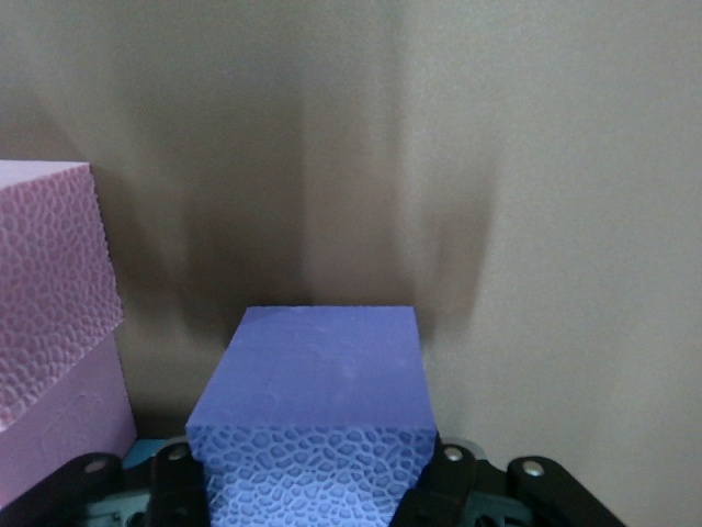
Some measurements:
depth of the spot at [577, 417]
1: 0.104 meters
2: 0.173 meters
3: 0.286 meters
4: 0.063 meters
2
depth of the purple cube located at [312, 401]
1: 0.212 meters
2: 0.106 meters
2
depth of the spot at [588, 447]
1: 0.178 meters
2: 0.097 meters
1
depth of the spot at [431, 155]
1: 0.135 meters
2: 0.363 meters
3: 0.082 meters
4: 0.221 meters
1
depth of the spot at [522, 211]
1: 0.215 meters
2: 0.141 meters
2
